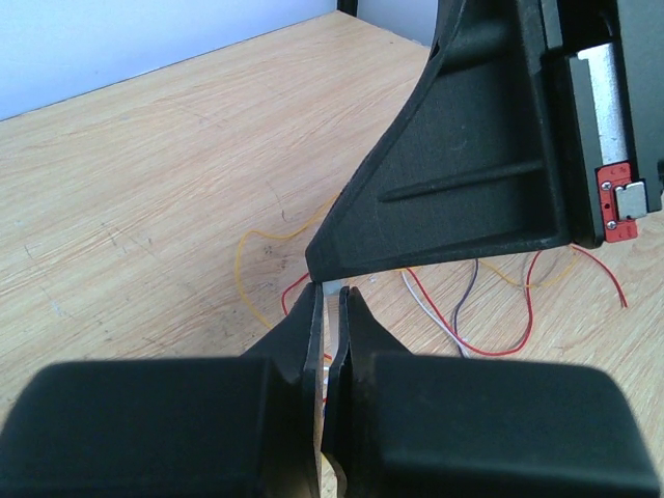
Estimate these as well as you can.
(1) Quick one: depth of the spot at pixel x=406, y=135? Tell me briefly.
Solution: Estimated at 12.7 centimeters.
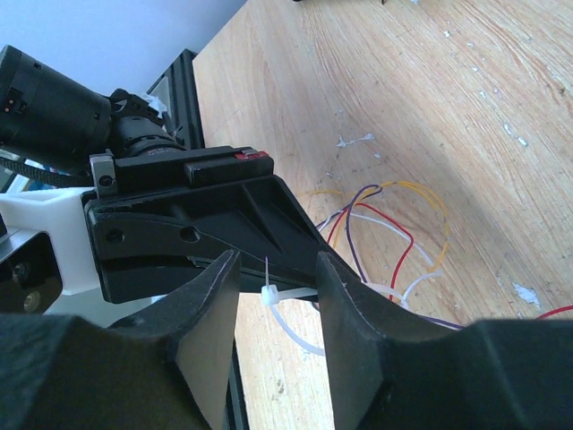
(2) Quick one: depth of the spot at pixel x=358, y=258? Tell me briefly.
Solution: Estimated at 29.9 centimeters.
